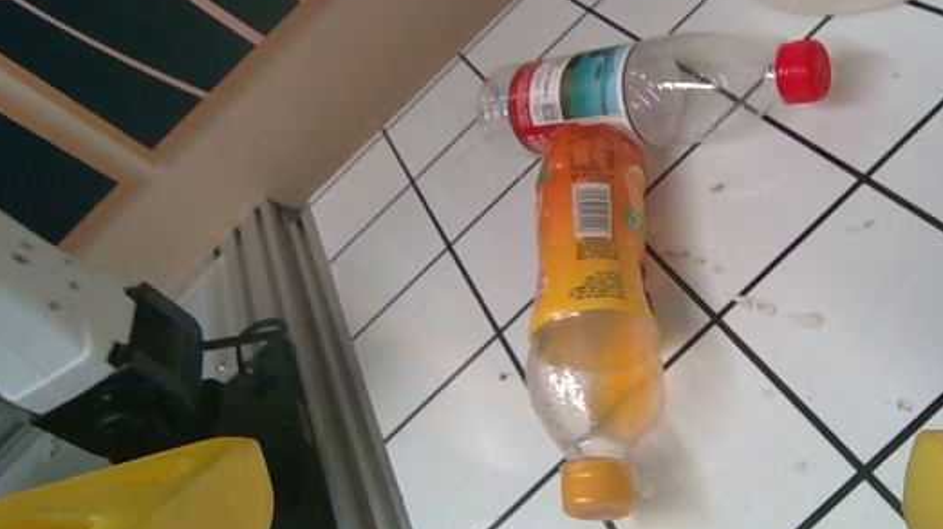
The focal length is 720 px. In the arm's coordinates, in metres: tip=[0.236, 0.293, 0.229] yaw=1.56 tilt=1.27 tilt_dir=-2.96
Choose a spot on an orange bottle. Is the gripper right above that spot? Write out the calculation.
Orange bottle: pixel (593, 363)
Where the gripper would land: below the picture
Gap right in the picture ≈ -0.092 m
Gap up in the picture ≈ 0.126 m
Picture right, in the arm's axes = (cos(yaw), sin(yaw)) = (cos(1.56), sin(1.56)) = (0.011, 1.000)
Picture up, in the arm's axes = (-sin(yaw), cos(yaw)) = (-1.000, 0.011)
Move = gap right × picture right + gap up × picture up = -0.092 × (0.011, 1.000) + 0.126 × (-1.000, 0.011) = (-0.127, -0.091) m
New position = tip + move = (0.236, 0.293) + (-0.127, -0.091) = (0.109, 0.202) m
Distance to move = √((-0.127)² + (-0.091)²) = 0.156 m
Lined up (within 0.02 m)? 0.156 ≥ 0.02, so no
